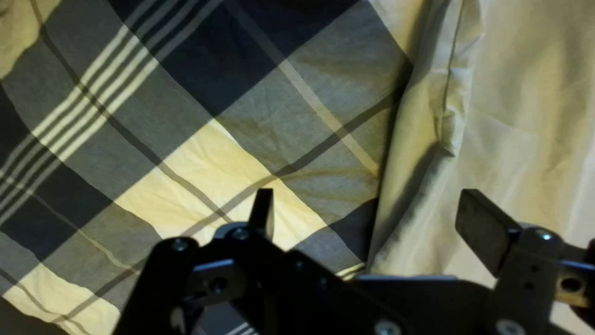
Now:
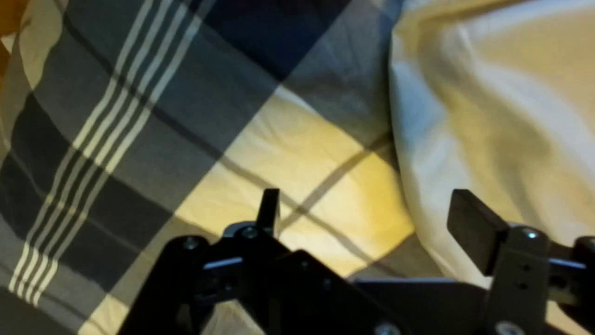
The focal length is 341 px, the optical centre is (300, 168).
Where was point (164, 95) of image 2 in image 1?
[120, 109]
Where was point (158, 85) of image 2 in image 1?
[116, 101]
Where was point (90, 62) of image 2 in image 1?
[60, 72]
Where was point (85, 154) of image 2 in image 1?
[42, 142]
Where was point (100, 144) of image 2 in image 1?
[57, 137]
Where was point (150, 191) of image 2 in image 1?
[96, 181]
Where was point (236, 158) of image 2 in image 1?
[172, 166]
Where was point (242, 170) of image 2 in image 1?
[176, 176]
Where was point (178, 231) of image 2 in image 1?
[116, 216]
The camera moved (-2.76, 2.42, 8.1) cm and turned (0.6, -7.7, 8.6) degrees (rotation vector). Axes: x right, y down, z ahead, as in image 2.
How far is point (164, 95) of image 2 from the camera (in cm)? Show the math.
In image 1: (120, 109)
Lens distortion: small
Corrected for the turn = (120, 109) rotated by (-0.6, 7.7, -8.6) degrees = (169, 139)
Disparity in y = 139 - 95 = 44 px
Pixels from centre = 139 - 168 = -29 px
Depth = (focal length × move down - pixels from centre × move ahead) / disparity = (341 × 2.42 - (-29) × 8.1) / 44 = (825.22 - (-234.9)) / 44 = 1060.12 / 44 = 24.1 cm
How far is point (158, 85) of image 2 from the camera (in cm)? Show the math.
In image 1: (116, 101)
Lens distortion: small
Corrected for the turn = (116, 101) rotated by (-0.6, 7.7, -8.6) degrees = (165, 132)
Disparity in y = 132 - 85 = 47 px
Pixels from centre = 132 - 168 = -36 px
Depth = (focal length × move down - pixels from centre × move ahead) / disparity = (341 × 2.42 - (-36) × 8.1) / 47 = (825.22 - (-291.6)) / 47 = 1116.82 / 47 = 23.8 cm
